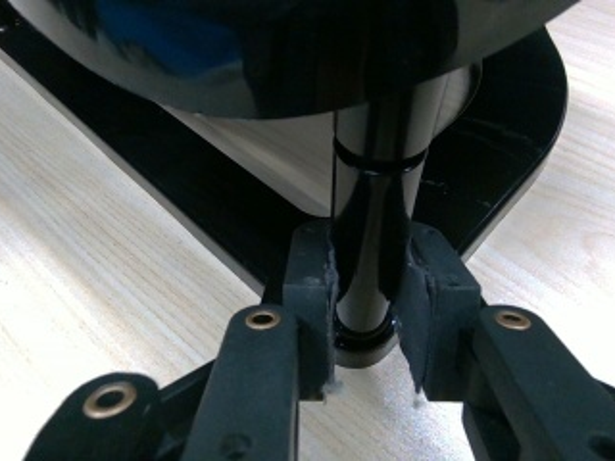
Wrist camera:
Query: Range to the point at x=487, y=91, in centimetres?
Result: 18.9 centimetres
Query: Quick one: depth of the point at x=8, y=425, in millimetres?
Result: 118 millimetres
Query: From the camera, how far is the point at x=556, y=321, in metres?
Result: 0.128 metres
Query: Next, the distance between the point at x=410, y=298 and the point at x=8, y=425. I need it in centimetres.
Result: 11.5 centimetres
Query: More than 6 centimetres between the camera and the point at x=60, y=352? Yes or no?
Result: yes
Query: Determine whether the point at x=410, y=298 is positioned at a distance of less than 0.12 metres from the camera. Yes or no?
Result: yes
